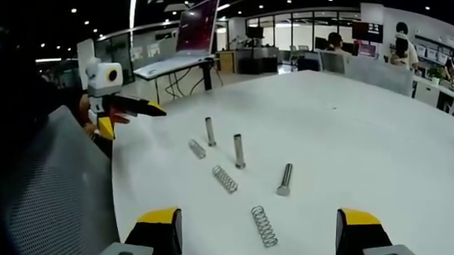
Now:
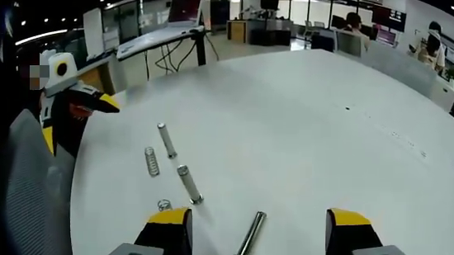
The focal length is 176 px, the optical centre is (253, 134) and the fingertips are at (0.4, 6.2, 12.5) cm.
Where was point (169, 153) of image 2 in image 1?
[211, 143]
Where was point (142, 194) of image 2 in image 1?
[193, 178]
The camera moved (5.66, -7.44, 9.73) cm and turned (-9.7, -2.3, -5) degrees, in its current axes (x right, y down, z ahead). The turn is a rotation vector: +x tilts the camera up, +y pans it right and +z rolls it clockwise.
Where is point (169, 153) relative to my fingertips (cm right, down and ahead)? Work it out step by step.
Match in image 1: (211, 143)
Lens distortion: too large to triangulate
Estimated depth ≈ 24.0 cm
Right of the camera ≈ -12.5 cm
Down from the camera ≈ 2.8 cm
From the fingertips = (right, down, depth) - fingertips = (-12.5, 2.8, 24.0) - (0.4, 6.2, 12.5) = (-12.9, -3.4, 11.5) cm
Is that point where the fingertips would close? no
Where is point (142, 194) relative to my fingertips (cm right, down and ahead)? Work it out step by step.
Match in image 1: (193, 178)
Lens distortion: too large to triangulate
Estimated depth ≈ 18.9 cm
Right of the camera ≈ -14.7 cm
Down from the camera ≈ 7.9 cm
From the fingertips = (right, down, depth) - fingertips = (-14.7, 7.9, 18.9) - (0.4, 6.2, 12.5) = (-15.1, 1.7, 6.4) cm
Is that point where the fingertips would close? no
